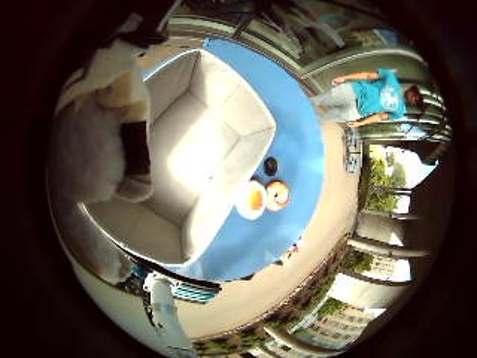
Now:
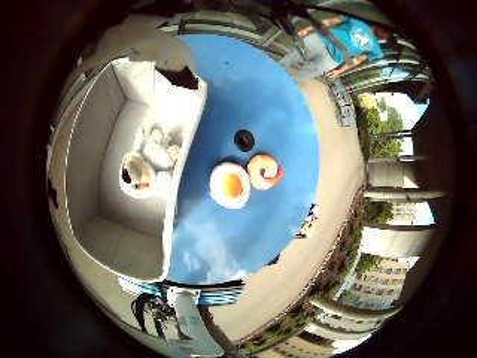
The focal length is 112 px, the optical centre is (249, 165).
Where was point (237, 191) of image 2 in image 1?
[257, 206]
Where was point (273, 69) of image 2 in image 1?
[307, 111]
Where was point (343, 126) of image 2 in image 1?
[347, 171]
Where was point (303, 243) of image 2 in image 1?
[277, 271]
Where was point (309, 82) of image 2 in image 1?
[329, 125]
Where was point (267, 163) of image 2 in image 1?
[281, 190]
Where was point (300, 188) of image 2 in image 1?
[297, 218]
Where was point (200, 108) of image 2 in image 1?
[268, 143]
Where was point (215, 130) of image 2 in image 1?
hidden
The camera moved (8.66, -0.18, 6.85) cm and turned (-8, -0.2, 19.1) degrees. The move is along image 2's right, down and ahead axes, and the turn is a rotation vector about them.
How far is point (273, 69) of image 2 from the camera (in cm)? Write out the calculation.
In image 1: (307, 111)
Lens distortion: too large to triangulate
Depth ≈ 44.3 cm
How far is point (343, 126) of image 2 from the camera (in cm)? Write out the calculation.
In image 1: (347, 171)
Lens distortion: too large to triangulate
Depth ≈ 331.7 cm
